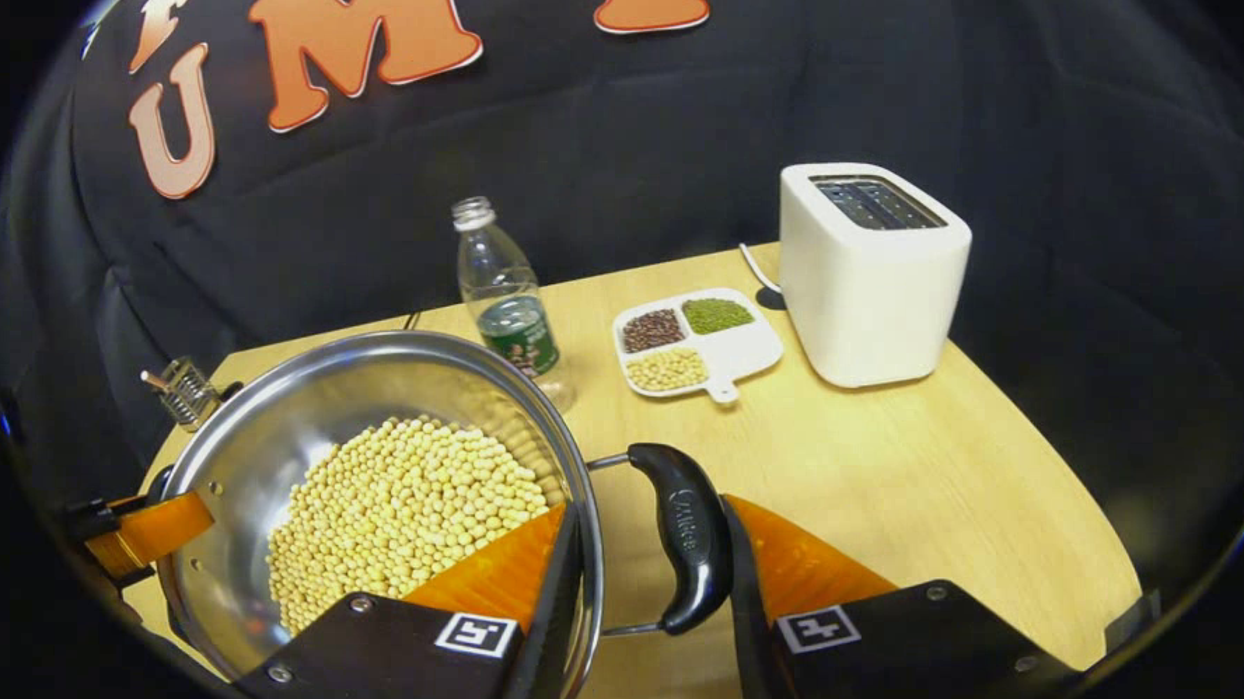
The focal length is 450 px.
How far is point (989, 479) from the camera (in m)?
0.237
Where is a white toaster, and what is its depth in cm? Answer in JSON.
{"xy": [877, 243], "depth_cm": 28.1}
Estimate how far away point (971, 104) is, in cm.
52.8
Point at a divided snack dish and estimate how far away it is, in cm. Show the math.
Location: (740, 350)
Endpoints: (621, 370), (772, 330)
Apparent size = √((772 − 621)² + (370 − 330)²) = 156 px
True size ≈ 15.5 cm
Depth = focal length × true size ÷ apparent size = 450 × 15.5 ÷ 156 = 44.7 cm
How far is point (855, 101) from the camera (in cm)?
59.7
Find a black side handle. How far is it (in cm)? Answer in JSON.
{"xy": [689, 518], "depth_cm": 11.9}
